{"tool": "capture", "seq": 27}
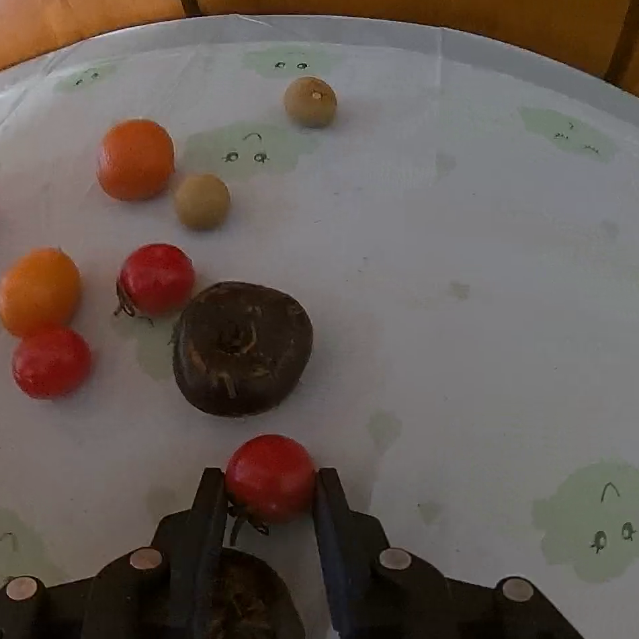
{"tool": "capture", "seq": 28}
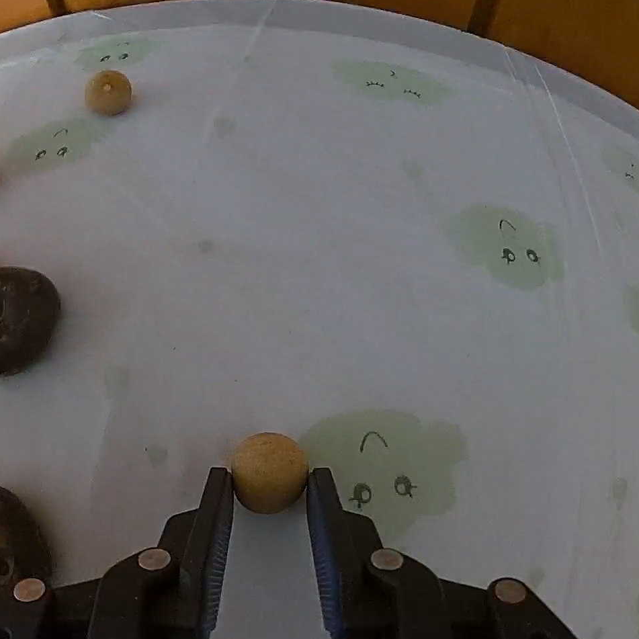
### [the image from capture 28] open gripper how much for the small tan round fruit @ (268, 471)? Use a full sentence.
The small tan round fruit @ (268, 471) has a width of 0.021 m.

